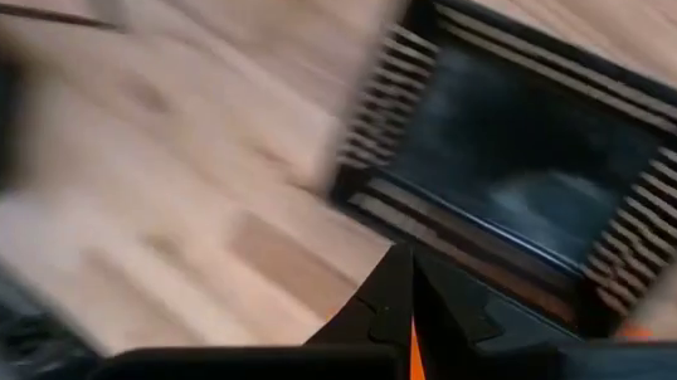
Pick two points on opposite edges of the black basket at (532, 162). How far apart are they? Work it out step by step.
True size ≈ 13.7 cm
Edges: (485, 280), (589, 53)
Size in pixels = √((589 - 485)² + (280 - 53)²) = 250 px
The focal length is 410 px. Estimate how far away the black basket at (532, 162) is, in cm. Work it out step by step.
Depth = focal length · true size / size in pixels = 410 · 13.7 / 250 = 22.5 cm
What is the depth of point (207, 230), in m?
0.317
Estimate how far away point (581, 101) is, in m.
0.211
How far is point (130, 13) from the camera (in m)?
0.295
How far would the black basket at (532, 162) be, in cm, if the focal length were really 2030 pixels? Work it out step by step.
Depth = focal length · true size / size in pixels = 2030 · 13.7 / 250 = 111.2 cm
